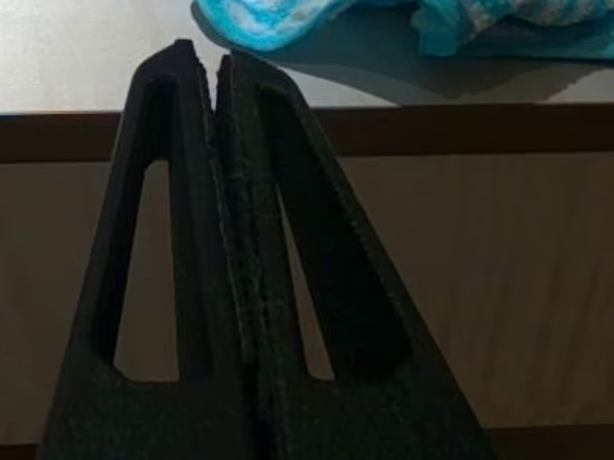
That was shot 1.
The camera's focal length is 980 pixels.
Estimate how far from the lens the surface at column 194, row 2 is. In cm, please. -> 33.6
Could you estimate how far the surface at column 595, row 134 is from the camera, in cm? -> 32.9
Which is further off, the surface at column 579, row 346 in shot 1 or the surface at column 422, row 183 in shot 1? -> surface at column 579, row 346 in shot 1
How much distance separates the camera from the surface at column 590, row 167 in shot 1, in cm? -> 33.8
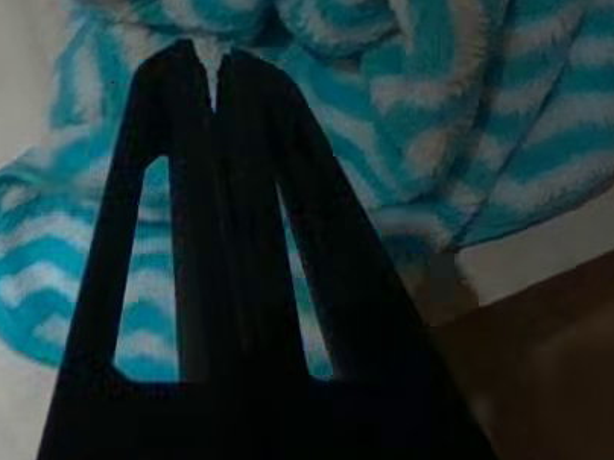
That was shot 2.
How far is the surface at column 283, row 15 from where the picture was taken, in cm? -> 24.2
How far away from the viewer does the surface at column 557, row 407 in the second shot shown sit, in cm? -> 30.5
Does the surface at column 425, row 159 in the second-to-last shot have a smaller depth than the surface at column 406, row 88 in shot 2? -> no
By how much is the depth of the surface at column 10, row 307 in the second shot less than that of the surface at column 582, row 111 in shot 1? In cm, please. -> 6.1
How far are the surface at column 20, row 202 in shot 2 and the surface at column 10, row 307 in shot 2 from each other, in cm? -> 3.0
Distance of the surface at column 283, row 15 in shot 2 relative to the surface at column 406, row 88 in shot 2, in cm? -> 3.7
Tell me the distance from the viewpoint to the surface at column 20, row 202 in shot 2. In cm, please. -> 25.3
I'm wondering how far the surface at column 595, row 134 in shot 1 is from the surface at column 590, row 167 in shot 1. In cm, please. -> 1.4
